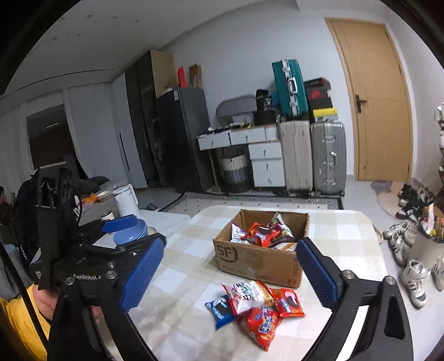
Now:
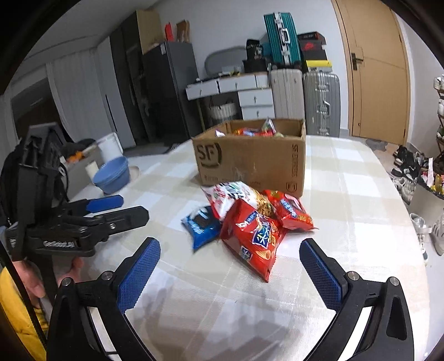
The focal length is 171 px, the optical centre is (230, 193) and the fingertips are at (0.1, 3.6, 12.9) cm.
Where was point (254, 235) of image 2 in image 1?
[260, 327]
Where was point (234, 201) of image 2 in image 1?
[248, 304]
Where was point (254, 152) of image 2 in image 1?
[263, 258]
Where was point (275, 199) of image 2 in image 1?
[277, 296]
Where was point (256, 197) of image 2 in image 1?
[263, 296]
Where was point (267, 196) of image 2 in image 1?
[272, 293]
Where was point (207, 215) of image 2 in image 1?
[226, 304]
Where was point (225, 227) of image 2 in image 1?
[240, 318]
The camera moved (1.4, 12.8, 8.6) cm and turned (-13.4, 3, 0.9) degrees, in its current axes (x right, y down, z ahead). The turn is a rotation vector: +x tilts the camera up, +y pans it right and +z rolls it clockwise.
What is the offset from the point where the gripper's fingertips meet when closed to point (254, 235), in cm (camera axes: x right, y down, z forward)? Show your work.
Same point in image 1: (260, 327)
Lens distortion: too large to triangulate
Estimated depth ≈ 19.7 cm
Right of the camera ≈ 2.8 cm
Down from the camera ≈ 5.1 cm
From the fingertips = (right, down, depth) − fingertips = (2.8, 5.1, 19.7) − (0.1, 3.6, 12.9) = (2.7, 1.5, 6.8) cm
Is that point where the fingertips would close? no
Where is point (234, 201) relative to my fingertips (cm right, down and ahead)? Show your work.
Same point in image 1: (248, 304)
Lens distortion: too large to triangulate
Estimated depth ≈ 21.8 cm
Right of the camera = (x − centre x) × depth ÷ focal length = (234 − 230) × 21.8 ÷ 171 = 0.5 cm
Down from the camera = (y − centre y) × depth ÷ focal length = (201 − 193) × 21.8 ÷ 171 = 1.0 cm
From the fingertips = (right, down, depth) − fingertips = (0.5, 1.0, 21.8) − (0.1, 3.6, 12.9) = (0.4, -2.6, 8.9) cm
Is that point where the fingertips would close? no
